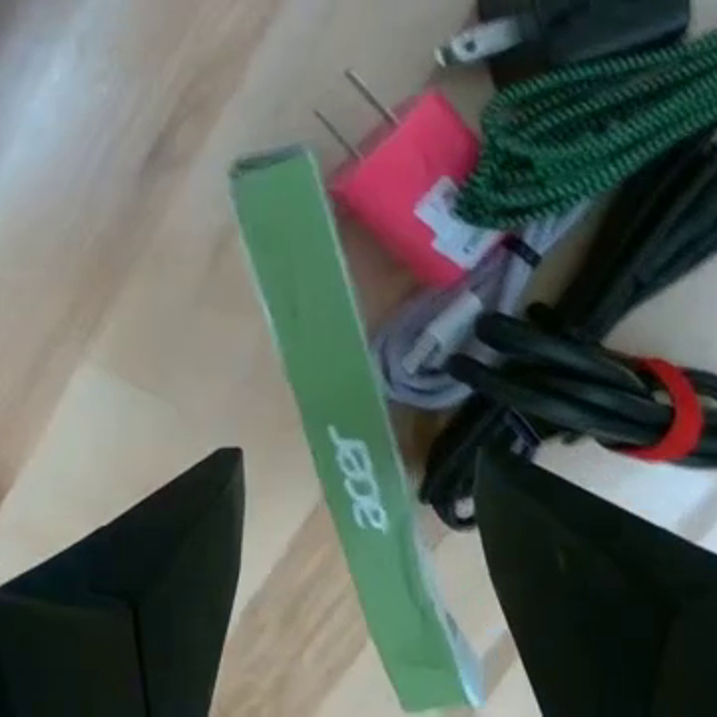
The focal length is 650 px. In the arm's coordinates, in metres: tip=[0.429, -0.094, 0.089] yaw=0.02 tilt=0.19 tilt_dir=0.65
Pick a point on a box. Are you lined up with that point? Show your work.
Box: pixel (349, 431)
Going straight down, the gripper lands at: (357, 461)
Error right in the picture: about -0.001 m
Error up in the picture: about 0.006 m
Picture right, in the arm's axes = (cos(yaw), sin(yaw)) = (cos(0.02), sin(0.02)) = (1.000, 0.020)
Picture up, in the arm's axes = (-sin(yaw), cos(yaw)) = (-0.020, 1.000)
Move = error right * picture right + error up * picture up = -0.001 * (1.000, 0.020) + 0.006 * (-0.020, 1.000) = (-0.001, 0.006) m
New position = tip + move = (0.429, -0.094) + (-0.001, 0.006) = (0.428, -0.088) m
Distance to move = sqrt((-0.001)^2 + 0.006^2) = 0.006 m
Lined up (within 0.02 m)? 0.006 < 0.02, so yes
